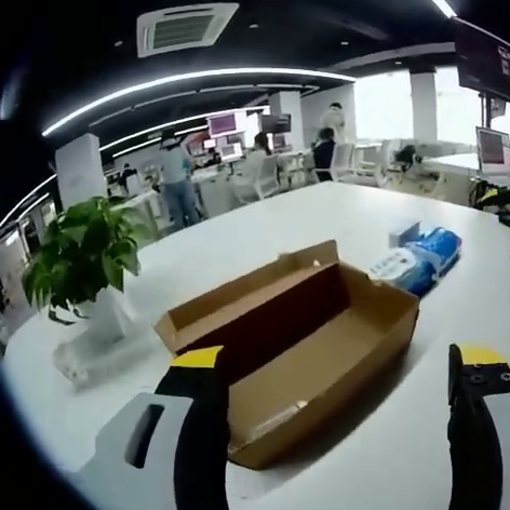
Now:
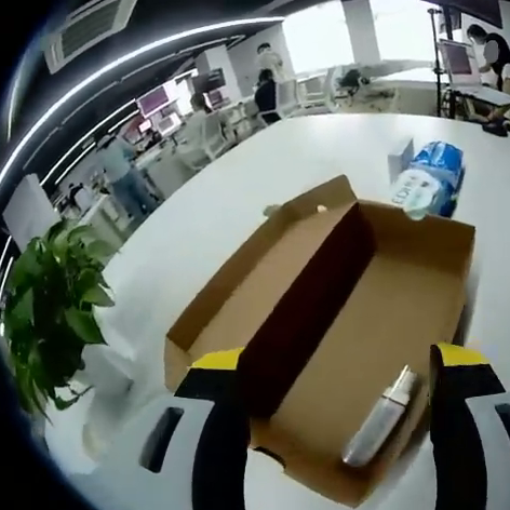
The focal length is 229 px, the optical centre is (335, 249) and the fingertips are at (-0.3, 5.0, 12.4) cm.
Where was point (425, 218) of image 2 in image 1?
[382, 286]
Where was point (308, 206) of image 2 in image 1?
[308, 259]
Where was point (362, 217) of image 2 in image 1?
[340, 276]
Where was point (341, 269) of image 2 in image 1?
[311, 310]
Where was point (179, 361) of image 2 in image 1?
[168, 335]
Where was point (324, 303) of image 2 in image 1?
[288, 329]
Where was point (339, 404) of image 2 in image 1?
[265, 400]
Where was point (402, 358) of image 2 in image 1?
[322, 382]
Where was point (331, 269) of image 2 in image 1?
[300, 306]
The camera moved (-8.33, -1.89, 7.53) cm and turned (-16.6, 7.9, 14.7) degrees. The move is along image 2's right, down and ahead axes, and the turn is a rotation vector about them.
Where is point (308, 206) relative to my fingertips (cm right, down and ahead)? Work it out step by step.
Same point in image 1: (308, 259)
Lens distortion: small
With the camera's turn undone = (308, 259) rotated by (16.6, -7.9, -14.7) degrees = (269, 203)
Parallax in x = 269 − 308 = -39 px
Pixels from centre = 269 − 335 = -66 px
Depth = (focal length × move right − pixels from centre × move ahead) ÷ parallax = (229 × (-8.33) − (-66) × 7.53) ÷ (-39) = (-1907.57 − (-496.98)) ÷ (-39) = -1410.59 ÷ (-39) = 36.2 cm
Right of the camera = (x − centre x) × depth ÷ focal length = (308 − 335) × 36.2 ÷ 229 = -4.3 cm
Down from the camera = (y − centre y) × depth ÷ focal length = (206 − 249) × 36.2 ÷ 229 = -6.8 cm
From the fingertips = (right, down, depth) − fingertips = (-4.3, -6.8, 36.2) − (-0.3, 5.0, 12.4) = (-4.0, -11.8, 23.8) cm
Between the fingers? no
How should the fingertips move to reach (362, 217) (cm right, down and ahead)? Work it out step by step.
Same point in image 1: (340, 276)
Lens distortion: small
With the camera's turn undone = (340, 276) rotated by (16.6, -7.9, -14.7) degrees = (307, 212)
Parallax in x = 307 − 362 = -55 px
Pixels from centre = 307 − 335 = -28 px
Depth = (focal length × move right − pixels from centre × move ahead) ÷ parallax = (229 × (-8.33) − (-28) × 7.53) ÷ (-55) = (-1907.57 − (-210.84)) ÷ (-55) = -1696.73 ÷ (-55) = 30.8 cm
Right of the camera = (x − centre x) × depth ÷ focal length = (362 − 335) × 30.8 ÷ 229 = 3.6 cm
Down from the camera = (y − centre y) × depth ÷ focal length = (217 − 249) × 30.8 ÷ 229 = -4.3 cm
From the fingertips = (right, down, depth) − fingertips = (3.6, -4.3, 30.8) − (-0.3, 5.0, 12.4) = (3.9, -9.3, 18.4) cm
Between the fingers? no
